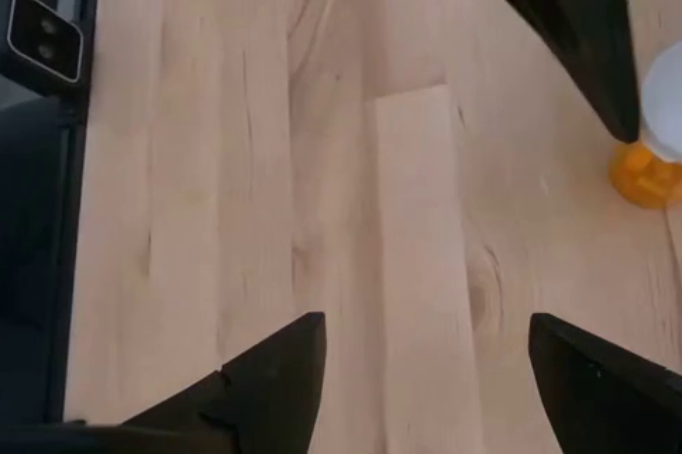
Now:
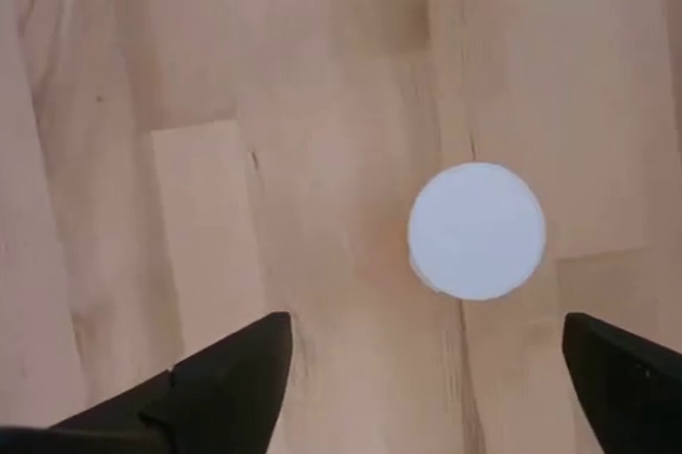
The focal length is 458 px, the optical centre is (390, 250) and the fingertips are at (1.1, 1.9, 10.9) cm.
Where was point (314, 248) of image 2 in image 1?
[512, 181]
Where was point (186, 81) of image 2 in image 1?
[407, 58]
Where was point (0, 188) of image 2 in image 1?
[255, 146]
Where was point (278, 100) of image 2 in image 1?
[483, 64]
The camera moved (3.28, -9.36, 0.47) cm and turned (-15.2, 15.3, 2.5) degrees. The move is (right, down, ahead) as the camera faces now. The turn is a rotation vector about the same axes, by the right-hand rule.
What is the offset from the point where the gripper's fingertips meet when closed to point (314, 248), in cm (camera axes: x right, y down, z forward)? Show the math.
Same point in image 1: (512, 181)
Lens distortion: small
Without the rotation = (512, 181) rotated by (15.2, -15.3, -2.5) degrees = (385, 50)
Shift in y = 50 - 248 = -198 px
Pixels from centre = 50 - 250 = -200 px
Depth = (focal length * move down - pixels from centre * move ahead) / shift = (458 * (-9.36) - (-200) * 0.47) / (-198) = (-4286.88 - (-94)) / (-198) = -4192.88 / (-198) = 21.2 cm
Right of the camera = (x - centre x) * depth / focal length = (314 - 390) * 21.2 / 458 = -3.5 cm
Down from the camera = (y - centre y) * depth / focal length = (248 - 250) * 21.2 / 458 = -0.1 cm
From the fingertips = (right, down, depth) - fingertips = (-3.5, -0.1, 21.2) - (1.1, 1.9, 10.9) = (-4.6, -2.0, 10.3) cm
Between the fingers? no
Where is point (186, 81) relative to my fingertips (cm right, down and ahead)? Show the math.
Same point in image 1: (407, 58)
Lens distortion: small
Without the rotation = (407, 58) rotated by (15.2, -15.3, -2.5) degrees = (261, -115)
Shift in y = -115 - 81 = -196 px
Pixels from centre = -115 - 250 = -365 px
Depth = (focal length * move down - pixels from centre * move ahead) / shift = (458 * (-9.36) - (-365) * 0.47) / (-196) = (-4286.88 - (-171.55)) / (-196) = -4115.33 / (-196) = 21.0 cm
Right of the camera = (x - centre x) * depth / focal length = (186 - 390) * 21.0 / 458 = -9.4 cm
Down from the camera = (y - centre y) * depth / focal length = (81 - 250) * 21.0 / 458 = -7.7 cm
From the fingertips = (right, down, depth) - fingertips = (-9.4, -7.7, 21.0) - (1.1, 1.9, 10.9) = (-10.5, -9.6, 10.1) cm
Between the fingers? no
